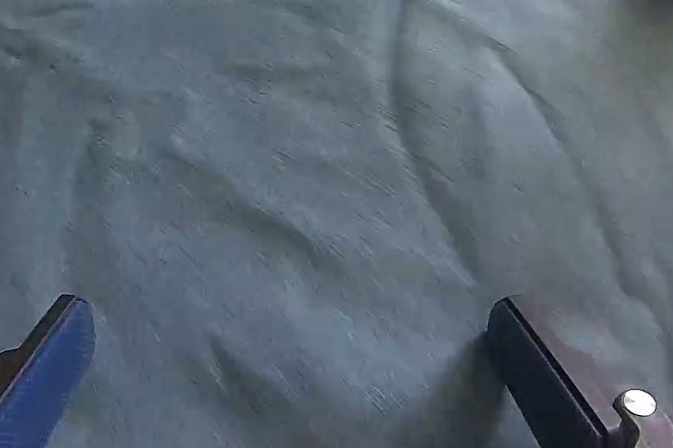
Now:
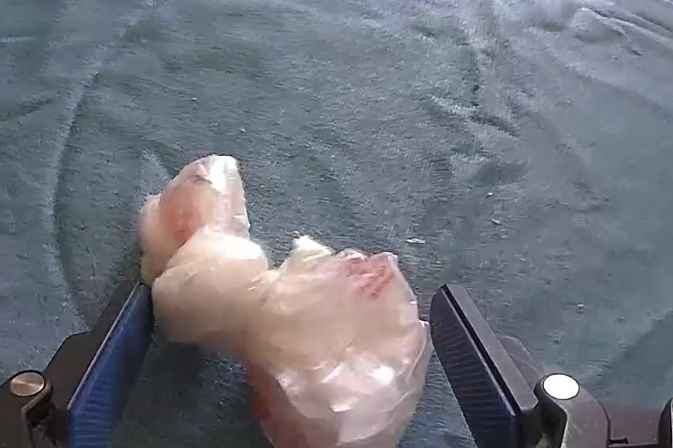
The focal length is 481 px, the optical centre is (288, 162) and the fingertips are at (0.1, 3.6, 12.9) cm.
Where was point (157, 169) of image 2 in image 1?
[496, 65]
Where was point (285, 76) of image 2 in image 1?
[599, 8]
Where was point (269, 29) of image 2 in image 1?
out of view
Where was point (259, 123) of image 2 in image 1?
[587, 45]
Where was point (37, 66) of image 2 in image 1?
out of view
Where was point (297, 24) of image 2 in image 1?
out of view
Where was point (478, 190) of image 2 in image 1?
out of view
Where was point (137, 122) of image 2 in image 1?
[468, 17]
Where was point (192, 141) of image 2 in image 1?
[530, 48]
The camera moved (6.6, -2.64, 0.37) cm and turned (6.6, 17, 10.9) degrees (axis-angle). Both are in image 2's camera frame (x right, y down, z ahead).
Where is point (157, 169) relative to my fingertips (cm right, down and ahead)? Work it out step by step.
In image 1: (496, 65)
Lens distortion: too large to triangulate
Depth ≈ 16.9 cm
Right of the camera = (x - centre x) * depth / focal length = (157 - 288) * 16.9 / 481 = -4.6 cm
Down from the camera = (y - centre y) * depth / focal length = (169 - 162) * 16.9 / 481 = 0.2 cm
From the fingertips = (right, down, depth) - fingertips = (-4.6, 0.2, 16.9) - (0.1, 3.6, 12.9) = (-4.7, -3.4, 4.0) cm
Between the fingers? no
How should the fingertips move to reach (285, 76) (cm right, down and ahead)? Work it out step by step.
In image 1: (599, 8)
Lens distortion: too large to triangulate
Depth ≈ 19.8 cm
Right of the camera = (x - centre x) * depth / focal length = (285 - 288) * 19.8 / 481 = -0.1 cm
Down from the camera = (y - centre y) * depth / focal length = (76 - 162) * 19.8 / 481 = -3.5 cm
From the fingertips = (right, down, depth) - fingertips = (-0.1, -3.5, 19.8) - (0.1, 3.6, 12.9) = (-0.2, -7.1, 6.9) cm
Between the fingers? no
